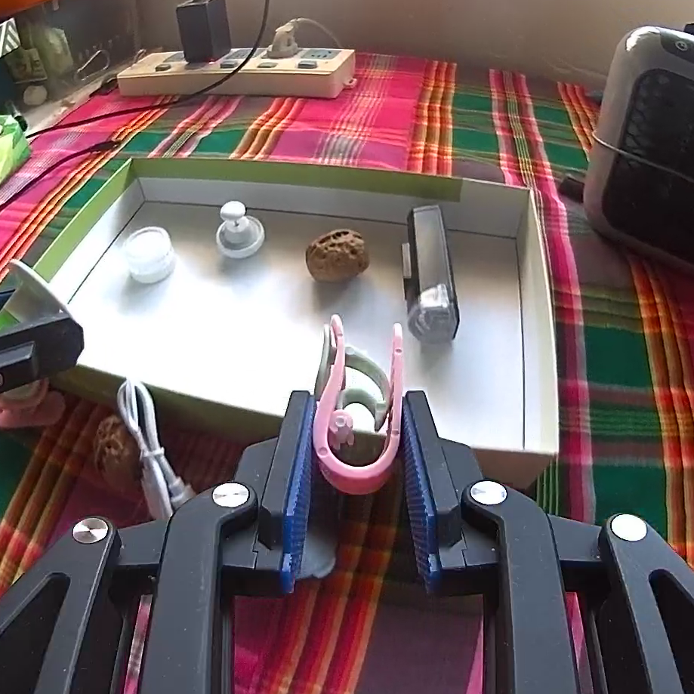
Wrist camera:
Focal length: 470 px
the walnut at <337, 257> how wide Answer: 2.9 centimeters.
